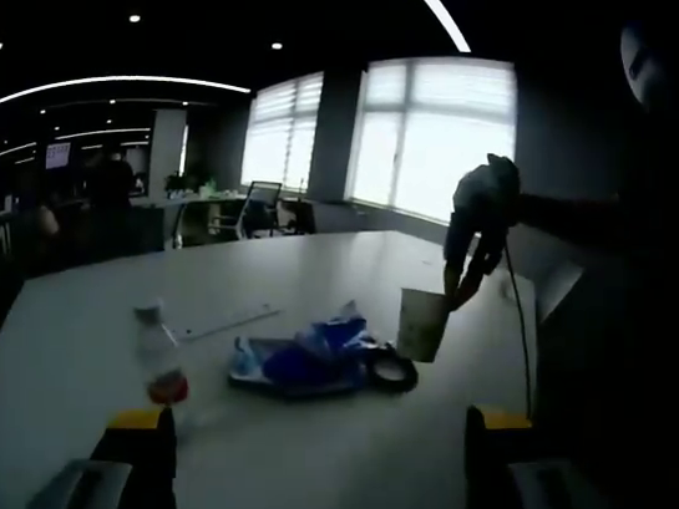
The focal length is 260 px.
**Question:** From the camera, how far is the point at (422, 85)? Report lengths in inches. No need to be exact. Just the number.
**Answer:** 90

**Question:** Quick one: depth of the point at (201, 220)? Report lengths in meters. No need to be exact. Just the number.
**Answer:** 3.27

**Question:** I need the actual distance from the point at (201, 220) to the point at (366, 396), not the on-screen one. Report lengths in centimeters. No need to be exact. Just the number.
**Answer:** 357

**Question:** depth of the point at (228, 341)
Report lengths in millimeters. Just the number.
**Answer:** 436

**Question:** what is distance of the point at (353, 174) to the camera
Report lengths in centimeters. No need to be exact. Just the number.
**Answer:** 307

